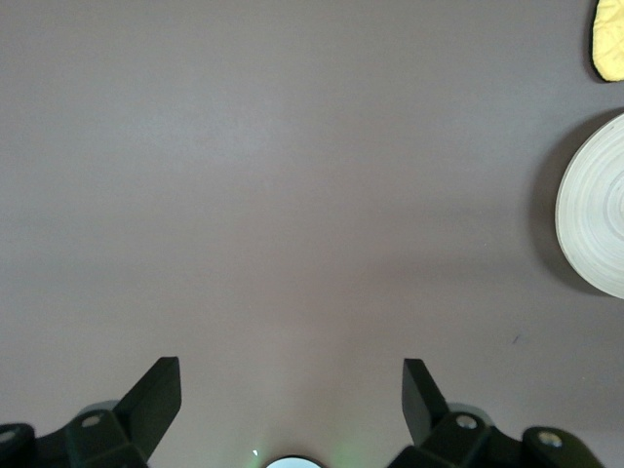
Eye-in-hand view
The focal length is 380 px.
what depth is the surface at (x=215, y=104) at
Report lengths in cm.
59.3 centimetres
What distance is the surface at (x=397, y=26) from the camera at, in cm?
55.6 centimetres
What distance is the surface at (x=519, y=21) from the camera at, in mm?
547 millimetres
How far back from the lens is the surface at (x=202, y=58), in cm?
58.0 centimetres
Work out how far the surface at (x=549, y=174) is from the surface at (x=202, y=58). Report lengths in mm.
570 millimetres
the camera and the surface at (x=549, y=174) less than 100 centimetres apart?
yes
